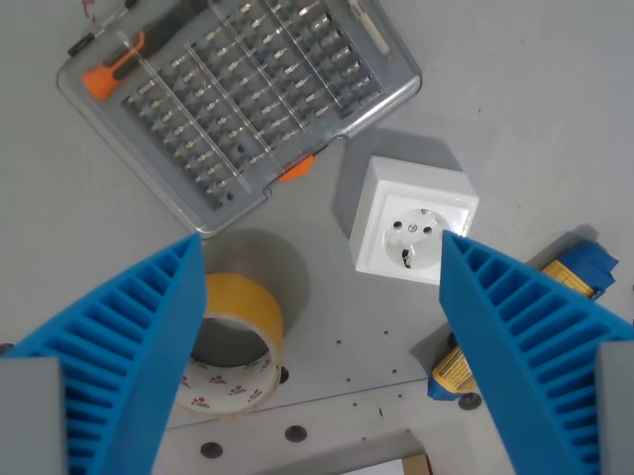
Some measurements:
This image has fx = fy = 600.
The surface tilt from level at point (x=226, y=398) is 88°.
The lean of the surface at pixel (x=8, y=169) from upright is 90°.
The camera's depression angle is 64°.
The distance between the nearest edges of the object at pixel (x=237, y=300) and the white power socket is 6.8 cm.
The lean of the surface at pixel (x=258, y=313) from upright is 0°.
